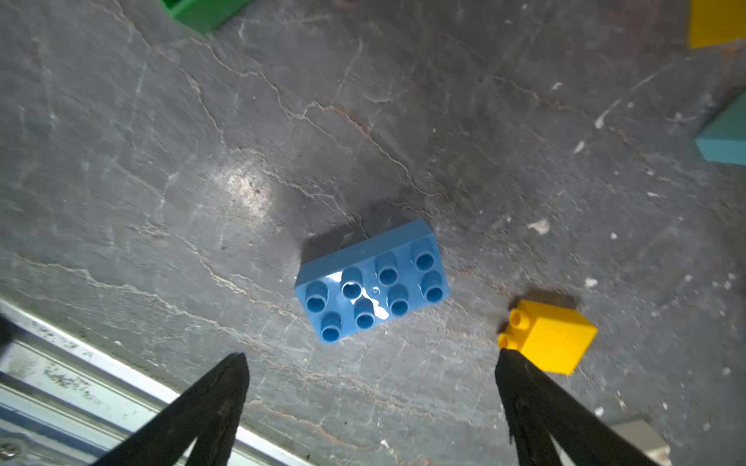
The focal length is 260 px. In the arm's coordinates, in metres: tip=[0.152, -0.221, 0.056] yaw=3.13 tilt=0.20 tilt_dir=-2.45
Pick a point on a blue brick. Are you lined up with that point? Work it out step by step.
Blue brick: pixel (372, 286)
Spot straight below the gripper: (365, 329)
Offset right in the image ≈ 0.004 m
Offset up in the image ≈ 0.017 m
Image right, in the arm's axes = (cos(yaw), sin(yaw)) = (cos(3.13), sin(3.13)) = (-1.000, 0.012)
Image up, in the arm's axes = (-sin(yaw), cos(yaw)) = (-0.012, -1.000)
Move = offset right × image right + offset up × image up = 0.004 × (-1.000, 0.012) + 0.017 × (-0.012, -1.000) = (-0.004, -0.017) m
New position = tip + move = (0.152, -0.221) + (-0.004, -0.017) = (0.148, -0.238) m
Distance to move = √((-0.004)² + (-0.017)²) = 0.017 m
Lined up (within 0.02 m)? 0.017 < 0.02, so yes
